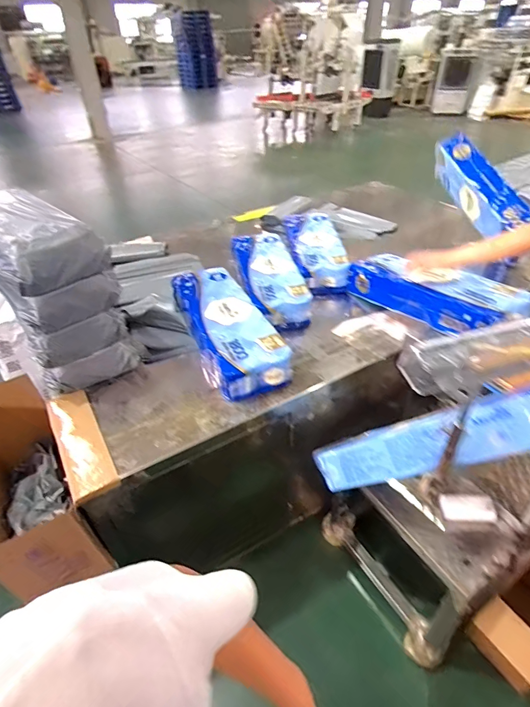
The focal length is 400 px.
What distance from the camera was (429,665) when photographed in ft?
4.111

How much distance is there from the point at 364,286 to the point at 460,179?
83.7 centimetres

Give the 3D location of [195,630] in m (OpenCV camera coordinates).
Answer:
(-0.048, 0.191, 0.276)

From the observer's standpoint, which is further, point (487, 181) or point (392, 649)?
point (487, 181)

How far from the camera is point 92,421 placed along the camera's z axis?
1111mm

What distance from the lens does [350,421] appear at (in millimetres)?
1487

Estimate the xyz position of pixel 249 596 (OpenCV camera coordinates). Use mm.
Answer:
(-15, 224, 370)

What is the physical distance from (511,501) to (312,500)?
2.448 feet

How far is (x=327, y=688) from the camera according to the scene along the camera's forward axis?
4.235 ft

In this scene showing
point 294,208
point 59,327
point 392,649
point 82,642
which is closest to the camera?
point 82,642

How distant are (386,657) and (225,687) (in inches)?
21.61

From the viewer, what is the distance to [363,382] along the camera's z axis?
131.2 cm

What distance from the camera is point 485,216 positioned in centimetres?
179.3

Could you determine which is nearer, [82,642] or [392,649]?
[82,642]

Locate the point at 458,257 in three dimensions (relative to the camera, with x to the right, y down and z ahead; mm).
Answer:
(581, -289, 1207)

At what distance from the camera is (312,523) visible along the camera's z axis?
1632mm

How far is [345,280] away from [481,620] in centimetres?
118.6

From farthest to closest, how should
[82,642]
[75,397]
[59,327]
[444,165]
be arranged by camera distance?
1. [444,165]
2. [75,397]
3. [59,327]
4. [82,642]

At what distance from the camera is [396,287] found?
138.8 centimetres

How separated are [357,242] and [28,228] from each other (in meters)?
1.563

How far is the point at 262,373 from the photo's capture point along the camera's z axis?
1.115 m

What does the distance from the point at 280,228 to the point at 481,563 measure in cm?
178.1

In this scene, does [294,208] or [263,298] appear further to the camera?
[294,208]
